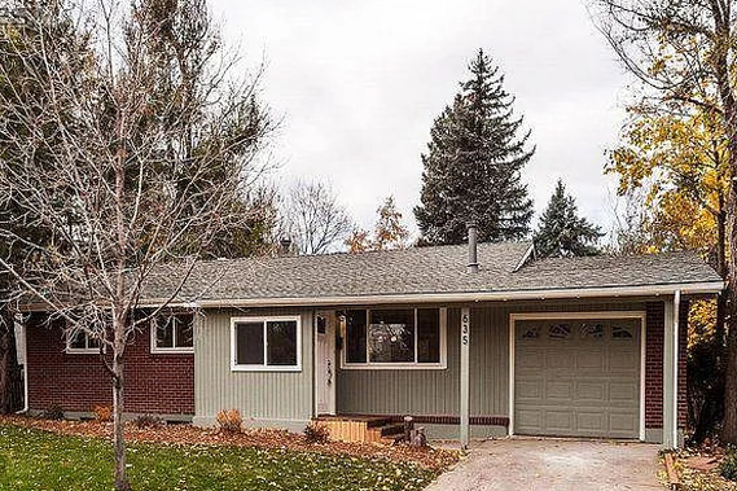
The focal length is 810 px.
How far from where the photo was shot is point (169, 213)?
31.7 feet

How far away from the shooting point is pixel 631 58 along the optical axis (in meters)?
13.9

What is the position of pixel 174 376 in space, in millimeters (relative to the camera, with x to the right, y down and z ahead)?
(-3838, 2585, 15865)

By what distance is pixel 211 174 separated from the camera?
15.3 m

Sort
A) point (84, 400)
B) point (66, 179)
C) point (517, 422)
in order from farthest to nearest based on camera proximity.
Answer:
point (84, 400)
point (517, 422)
point (66, 179)

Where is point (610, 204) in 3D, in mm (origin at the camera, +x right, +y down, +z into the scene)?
(9113, -1559, 30503)

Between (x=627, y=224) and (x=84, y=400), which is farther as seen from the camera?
(x=627, y=224)

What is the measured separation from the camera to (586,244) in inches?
1334

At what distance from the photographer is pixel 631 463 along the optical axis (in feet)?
36.6

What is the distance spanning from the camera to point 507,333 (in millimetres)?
14284

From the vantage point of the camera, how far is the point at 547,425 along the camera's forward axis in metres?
13.9

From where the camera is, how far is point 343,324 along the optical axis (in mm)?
15423

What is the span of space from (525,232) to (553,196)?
2431 millimetres

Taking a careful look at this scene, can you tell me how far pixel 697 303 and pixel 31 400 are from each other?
14.2 metres

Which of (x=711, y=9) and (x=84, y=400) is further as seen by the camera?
(x=84, y=400)

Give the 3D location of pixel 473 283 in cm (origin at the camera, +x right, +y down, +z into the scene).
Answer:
(175, 63, 1348)

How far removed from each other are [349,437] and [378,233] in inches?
871

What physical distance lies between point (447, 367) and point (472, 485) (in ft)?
15.4

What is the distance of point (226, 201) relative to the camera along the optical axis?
11180mm

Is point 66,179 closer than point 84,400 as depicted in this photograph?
Yes

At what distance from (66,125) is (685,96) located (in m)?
9.78

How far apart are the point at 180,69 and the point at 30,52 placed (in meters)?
10.2

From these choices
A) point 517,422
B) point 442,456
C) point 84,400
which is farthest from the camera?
point 84,400
